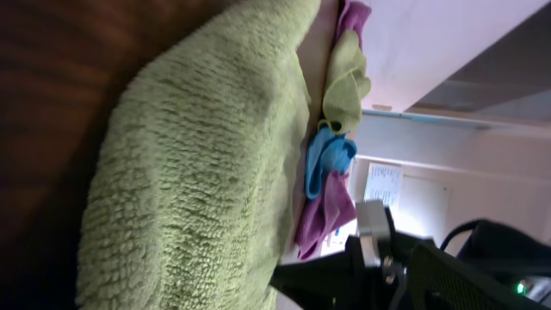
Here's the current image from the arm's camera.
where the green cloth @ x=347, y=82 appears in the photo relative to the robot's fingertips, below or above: above
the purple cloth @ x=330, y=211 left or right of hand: right
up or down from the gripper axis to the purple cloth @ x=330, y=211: down
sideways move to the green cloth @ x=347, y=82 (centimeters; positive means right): 11.4
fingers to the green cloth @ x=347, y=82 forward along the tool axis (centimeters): 39.2
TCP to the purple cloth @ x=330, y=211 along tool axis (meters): 0.300
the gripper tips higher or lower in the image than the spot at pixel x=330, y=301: higher
